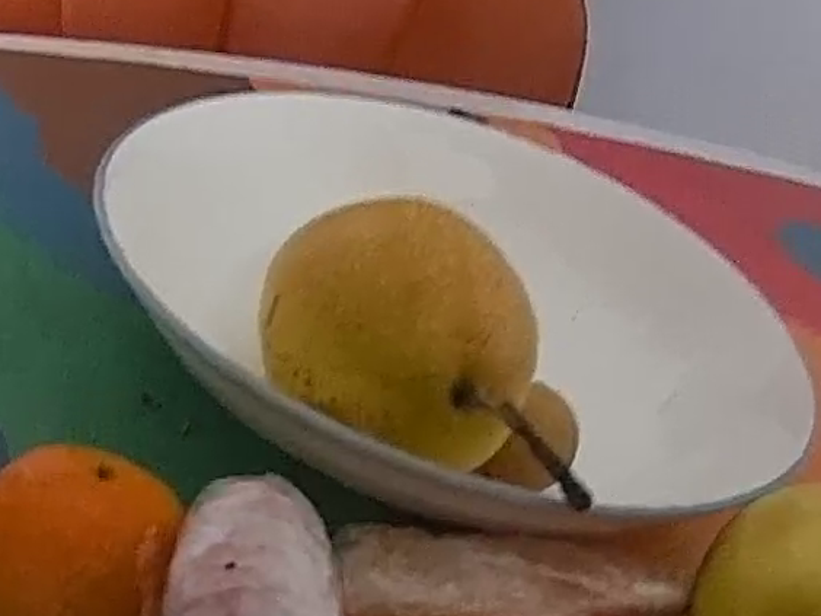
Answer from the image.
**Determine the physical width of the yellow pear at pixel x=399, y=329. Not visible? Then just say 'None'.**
Probably around 2.3 inches.

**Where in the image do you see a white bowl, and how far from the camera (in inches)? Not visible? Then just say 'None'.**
x=712, y=271, 12.8 inches

